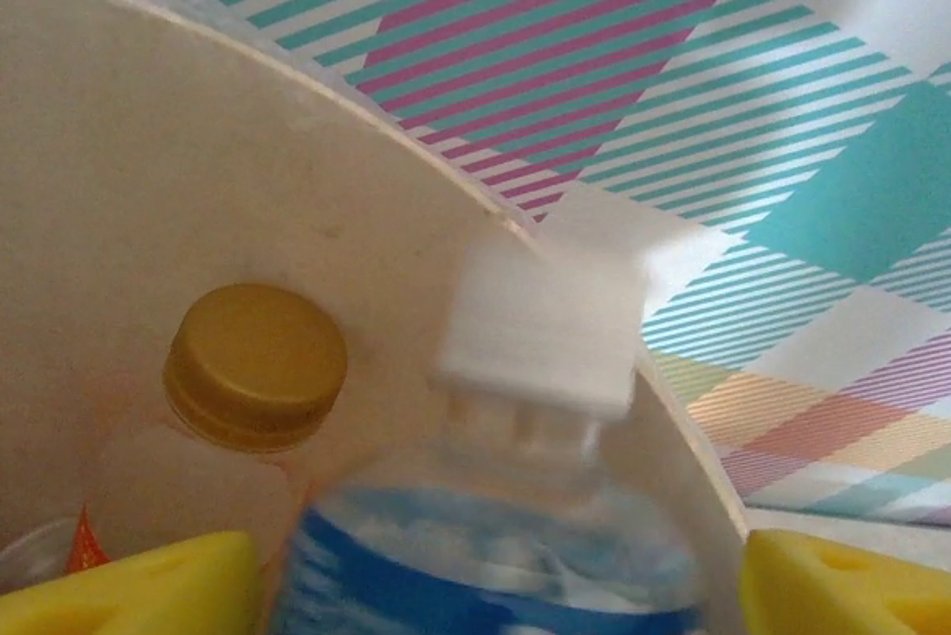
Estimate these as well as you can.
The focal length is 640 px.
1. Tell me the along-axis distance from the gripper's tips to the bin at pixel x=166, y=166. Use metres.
about 0.067 m
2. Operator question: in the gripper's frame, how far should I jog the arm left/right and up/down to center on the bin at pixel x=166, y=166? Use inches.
left: 2.7 in / up: 1.7 in
